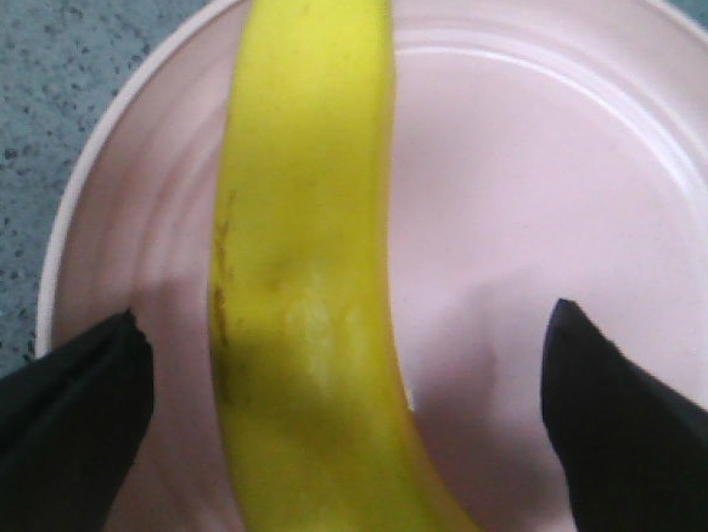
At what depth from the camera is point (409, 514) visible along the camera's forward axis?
0.367 feet

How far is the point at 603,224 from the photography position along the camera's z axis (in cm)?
16.8

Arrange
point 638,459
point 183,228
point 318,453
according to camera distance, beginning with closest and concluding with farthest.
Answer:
point 638,459
point 318,453
point 183,228

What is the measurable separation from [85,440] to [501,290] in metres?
0.113

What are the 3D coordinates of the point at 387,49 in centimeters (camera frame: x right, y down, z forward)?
(0.7, -4.7, 12.8)

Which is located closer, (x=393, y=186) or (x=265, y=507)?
(x=265, y=507)

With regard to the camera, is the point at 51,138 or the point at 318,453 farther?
the point at 51,138

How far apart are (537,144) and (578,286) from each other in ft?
0.137

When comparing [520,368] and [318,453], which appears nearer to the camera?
[318,453]

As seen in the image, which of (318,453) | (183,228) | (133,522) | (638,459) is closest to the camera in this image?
(638,459)

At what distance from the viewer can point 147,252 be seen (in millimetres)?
150

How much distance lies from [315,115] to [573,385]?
0.227 ft

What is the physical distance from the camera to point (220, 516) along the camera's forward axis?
140 mm

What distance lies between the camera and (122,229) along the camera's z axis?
14.4 cm

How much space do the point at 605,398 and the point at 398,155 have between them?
95 millimetres

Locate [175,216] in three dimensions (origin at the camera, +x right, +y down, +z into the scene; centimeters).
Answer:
(-4.5, -1.3, 15.3)

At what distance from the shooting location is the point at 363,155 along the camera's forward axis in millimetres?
120

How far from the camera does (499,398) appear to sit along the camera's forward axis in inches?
6.25

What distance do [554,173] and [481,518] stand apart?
94mm

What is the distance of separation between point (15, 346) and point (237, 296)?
73 millimetres

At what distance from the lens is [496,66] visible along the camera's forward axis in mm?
169

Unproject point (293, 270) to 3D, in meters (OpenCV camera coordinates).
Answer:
(-0.011, 0.001, 0.114)

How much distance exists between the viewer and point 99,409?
84 mm
